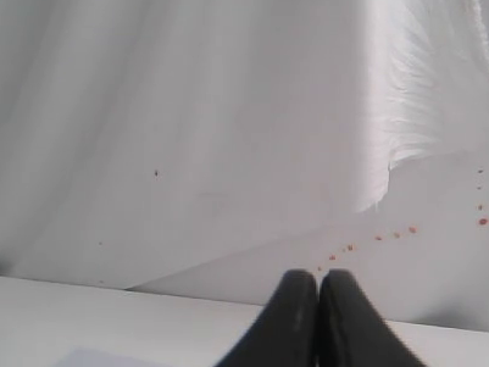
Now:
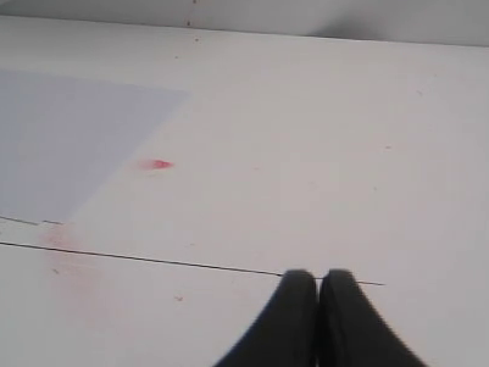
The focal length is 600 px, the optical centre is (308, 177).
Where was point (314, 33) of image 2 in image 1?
[420, 320]
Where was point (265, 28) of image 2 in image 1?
hidden
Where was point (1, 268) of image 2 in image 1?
out of view
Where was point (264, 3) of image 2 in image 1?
[372, 292]
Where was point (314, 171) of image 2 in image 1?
out of view
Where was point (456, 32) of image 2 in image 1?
out of view
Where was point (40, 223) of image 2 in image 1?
out of view
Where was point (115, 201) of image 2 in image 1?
out of view
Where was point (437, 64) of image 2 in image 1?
out of view
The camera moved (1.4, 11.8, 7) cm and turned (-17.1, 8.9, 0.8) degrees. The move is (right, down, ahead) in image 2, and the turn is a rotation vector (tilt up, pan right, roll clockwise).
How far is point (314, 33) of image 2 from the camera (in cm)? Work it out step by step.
Same point in image 1: (420, 320)
Lens distortion: small
With the camera's turn undone = (420, 320) rotated by (17.1, -8.9, -0.8) degrees = (324, 136)
Disparity in y = 136 - 33 = 103 px
Pixels from centre = 136 - 177 = -41 px
Depth = (focal length * move down - pixels from centre * move ahead) / disparity = (600 * 11.8 - (-41) * 7) / 103 = (7080 - (-287)) / 103 = 7367 / 103 = 71.5 cm
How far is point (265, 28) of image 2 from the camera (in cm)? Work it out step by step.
Same point in image 1: hidden, so can't triangulate
Depth by eye ~ 72.2 cm
